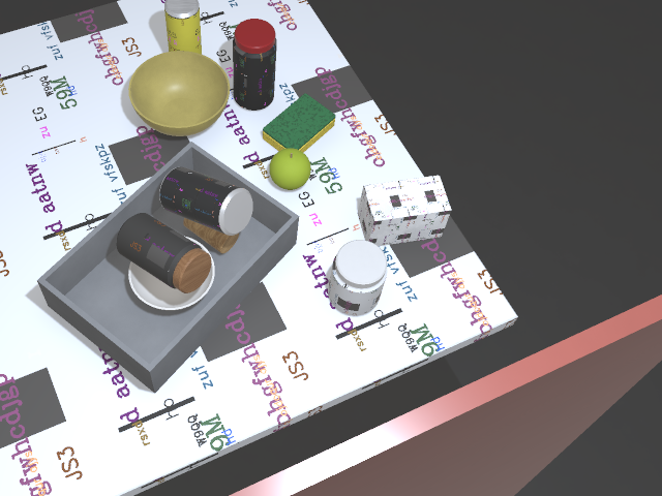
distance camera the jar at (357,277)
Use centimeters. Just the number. 111.8
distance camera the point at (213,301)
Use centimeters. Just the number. 110.2
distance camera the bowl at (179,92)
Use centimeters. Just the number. 136.1
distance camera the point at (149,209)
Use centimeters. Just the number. 122.7
